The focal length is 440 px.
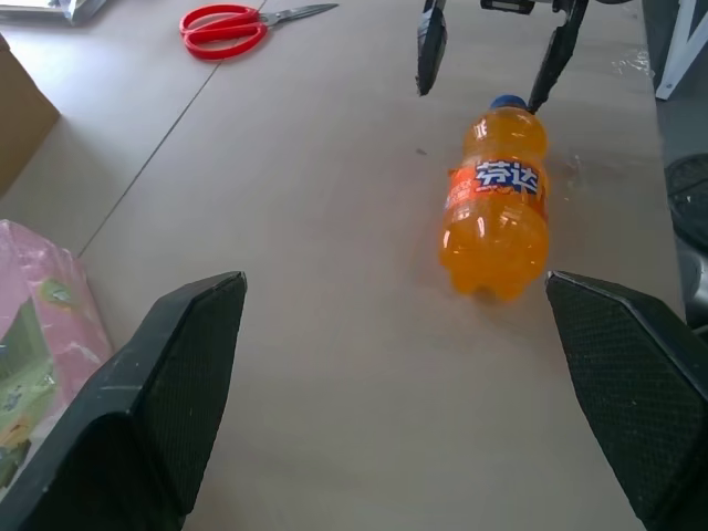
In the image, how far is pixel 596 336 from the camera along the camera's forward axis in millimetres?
81

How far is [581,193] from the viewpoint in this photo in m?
0.300

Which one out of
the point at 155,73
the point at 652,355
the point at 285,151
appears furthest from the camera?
the point at 155,73

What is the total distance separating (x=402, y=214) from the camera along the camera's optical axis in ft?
0.982

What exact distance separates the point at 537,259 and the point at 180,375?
20.6 centimetres

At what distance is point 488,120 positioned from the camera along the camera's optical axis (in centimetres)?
27.4

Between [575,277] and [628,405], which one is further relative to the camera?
[575,277]

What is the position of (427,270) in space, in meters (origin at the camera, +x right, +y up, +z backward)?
(0.046, -0.003, -0.275)

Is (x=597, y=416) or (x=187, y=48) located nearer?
(x=597, y=416)

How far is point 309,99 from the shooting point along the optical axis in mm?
377

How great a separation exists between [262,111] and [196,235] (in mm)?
134

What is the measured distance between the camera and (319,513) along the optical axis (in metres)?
0.206

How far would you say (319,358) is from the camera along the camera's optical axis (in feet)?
0.812

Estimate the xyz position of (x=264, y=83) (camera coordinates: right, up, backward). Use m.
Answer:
(-0.081, 0.165, -0.394)

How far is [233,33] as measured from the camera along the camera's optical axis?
1.430 ft

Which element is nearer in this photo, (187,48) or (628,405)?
(628,405)

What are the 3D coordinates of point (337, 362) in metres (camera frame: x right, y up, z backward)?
(-0.009, -0.054, -0.246)

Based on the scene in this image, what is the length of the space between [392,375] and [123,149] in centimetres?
28.7

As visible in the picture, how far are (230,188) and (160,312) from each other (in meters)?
0.267

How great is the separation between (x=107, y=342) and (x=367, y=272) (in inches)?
6.21

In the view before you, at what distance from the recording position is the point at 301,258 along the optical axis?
0.285 metres

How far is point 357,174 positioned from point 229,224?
0.099 m

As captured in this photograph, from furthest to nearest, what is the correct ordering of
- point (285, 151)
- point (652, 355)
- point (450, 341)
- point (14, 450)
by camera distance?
1. point (285, 151)
2. point (450, 341)
3. point (14, 450)
4. point (652, 355)
